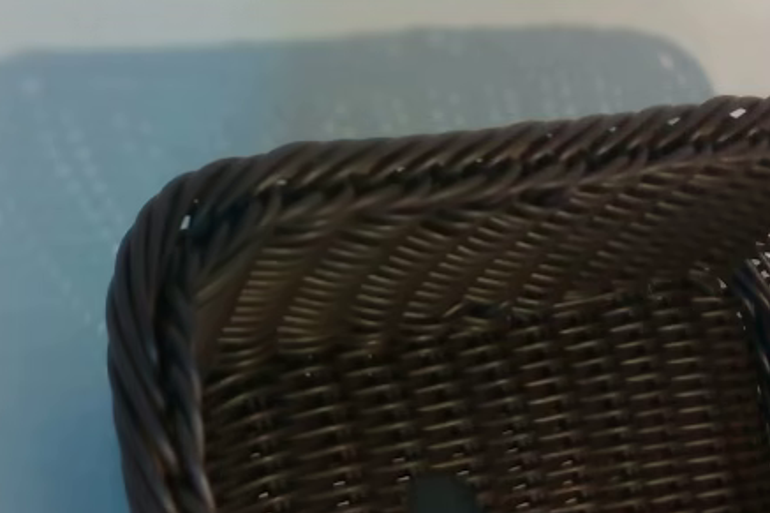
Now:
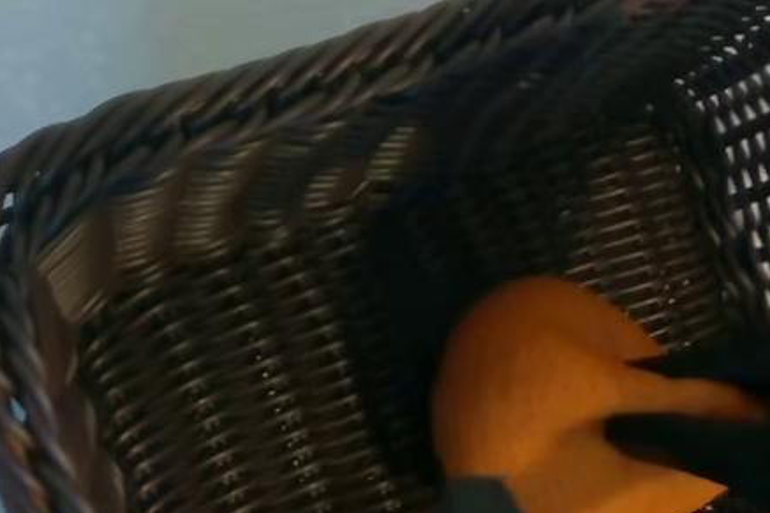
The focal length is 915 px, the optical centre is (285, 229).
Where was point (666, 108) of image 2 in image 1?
[739, 287]
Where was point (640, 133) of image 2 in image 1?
[714, 306]
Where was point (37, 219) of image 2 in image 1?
[214, 241]
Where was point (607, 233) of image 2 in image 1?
[681, 398]
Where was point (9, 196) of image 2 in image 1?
[186, 218]
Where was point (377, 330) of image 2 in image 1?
[455, 457]
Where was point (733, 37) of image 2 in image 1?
out of view
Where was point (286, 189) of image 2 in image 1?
[396, 288]
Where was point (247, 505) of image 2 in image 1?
out of view
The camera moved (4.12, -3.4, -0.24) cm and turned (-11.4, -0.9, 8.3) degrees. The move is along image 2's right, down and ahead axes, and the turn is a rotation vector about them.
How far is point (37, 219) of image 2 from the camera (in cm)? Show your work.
Match in image 1: (214, 241)
Lens distortion: small
Without the rotation = (214, 241) rotated by (11.4, 0.9, -8.3) degrees = (217, 67)
Parallax in x = 217 - 37 = 180 px
Pixels from centre = 217 - 285 = -68 px
Depth = (focal length · move right - pixels from centre · move ahead) / parallax = (915 · 4.12 - (-68) · (-0.24)) / 180 = (3769.8 - 16.32) / 180 = 3753.48 / 180 = 20.9 cm
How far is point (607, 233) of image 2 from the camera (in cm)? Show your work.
Match in image 1: (681, 398)
Lens distortion: small
Without the rotation = (681, 398) rotated by (11.4, 0.9, -8.3) degrees = (701, 156)
Parallax in x = 701 - 607 = 94 px
Pixels from centre = 701 - 285 = 416 px
Depth = (focal length · move right - pixels from centre · move ahead) / parallax = (915 · 4.12 - 416 · (-0.24)) / 94 = (3769.8 - (-99.84)) / 94 = 3869.64 / 94 = 41.2 cm
